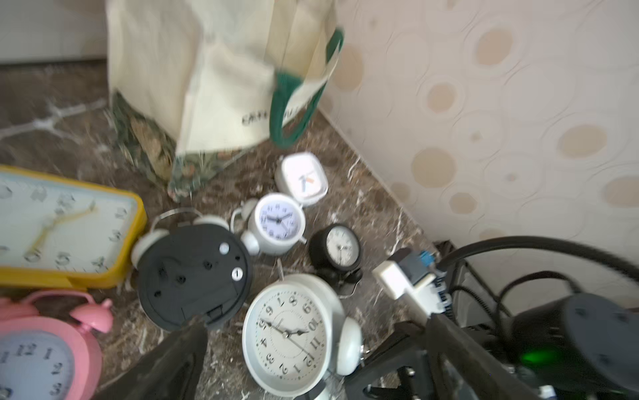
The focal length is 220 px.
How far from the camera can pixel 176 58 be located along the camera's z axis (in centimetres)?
21.0

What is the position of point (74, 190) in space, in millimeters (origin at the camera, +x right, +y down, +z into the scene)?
(-276, -9, 254)

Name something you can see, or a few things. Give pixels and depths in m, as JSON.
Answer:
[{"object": "face-down black-backed clock", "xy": [193, 273], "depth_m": 0.258}, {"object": "yellow clock", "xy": [69, 225], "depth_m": 0.242}]

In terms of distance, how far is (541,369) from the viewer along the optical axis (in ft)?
0.58

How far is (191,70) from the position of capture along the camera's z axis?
0.20m

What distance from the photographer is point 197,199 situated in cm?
35.0

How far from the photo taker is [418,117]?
544 mm

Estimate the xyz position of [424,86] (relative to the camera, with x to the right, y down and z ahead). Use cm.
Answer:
(24.6, -24.2, 50.9)

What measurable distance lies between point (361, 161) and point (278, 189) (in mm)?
277

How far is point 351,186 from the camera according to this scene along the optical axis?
53.7cm

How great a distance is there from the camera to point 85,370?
19.7 cm

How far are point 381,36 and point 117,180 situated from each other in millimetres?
579

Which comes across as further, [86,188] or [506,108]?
[506,108]

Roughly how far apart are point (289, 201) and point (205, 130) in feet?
0.54

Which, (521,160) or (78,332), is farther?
(521,160)

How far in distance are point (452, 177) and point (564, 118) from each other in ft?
0.68

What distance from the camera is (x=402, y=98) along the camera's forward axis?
1.794 feet

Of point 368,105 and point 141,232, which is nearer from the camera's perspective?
point 141,232
